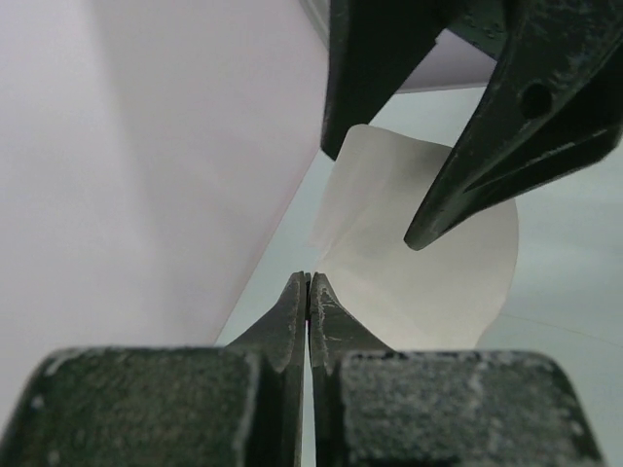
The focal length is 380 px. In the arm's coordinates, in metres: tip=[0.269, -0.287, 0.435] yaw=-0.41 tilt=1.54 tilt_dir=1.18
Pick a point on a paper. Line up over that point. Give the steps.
Paper: pixel (390, 177)
Going straight down, the gripper lands at: (500, 438)
Error right in the picture ≈ 0.041 m (as if seen from straight overhead; perspective puts the point's pixel left of the landing spot)
Error up in the picture ≈ 0.029 m
Picture right, in the arm's axes = (cos(yaw), sin(yaw)) = (cos(-0.41), sin(-0.41)) = (0.917, -0.399)
Picture up, in the arm's axes = (-sin(yaw), cos(yaw)) = (0.399, 0.917)
Move = error right × picture right + error up × picture up = 0.041 × (0.917, -0.399) + 0.029 × (0.399, 0.917) = (0.049, 0.010) m
New position = tip + move = (0.269, -0.287) + (0.049, 0.010) = (0.318, -0.277) m
Distance to move = √(0.049² + 0.010²) = 0.050 m
Lined up before moving (within 0.02 m)? 0.050 ≥ 0.02, so no
